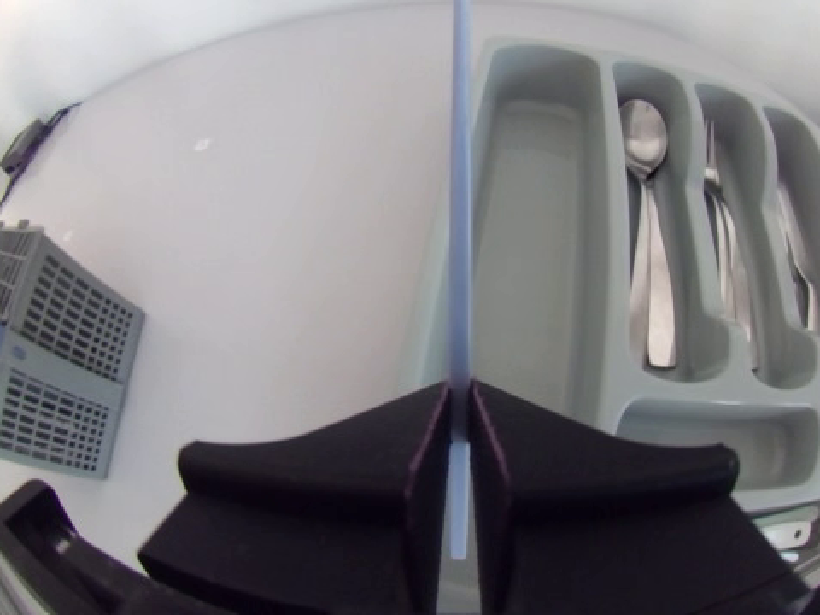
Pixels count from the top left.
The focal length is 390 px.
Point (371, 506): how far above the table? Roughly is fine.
approx. 6 inches

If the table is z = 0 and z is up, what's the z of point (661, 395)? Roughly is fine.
approx. 2 inches

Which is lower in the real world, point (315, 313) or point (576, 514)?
point (315, 313)

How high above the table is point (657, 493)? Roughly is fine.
approx. 6 inches

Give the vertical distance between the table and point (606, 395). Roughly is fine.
approx. 2 inches

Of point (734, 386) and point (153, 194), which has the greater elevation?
point (734, 386)

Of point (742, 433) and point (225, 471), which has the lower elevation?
point (742, 433)

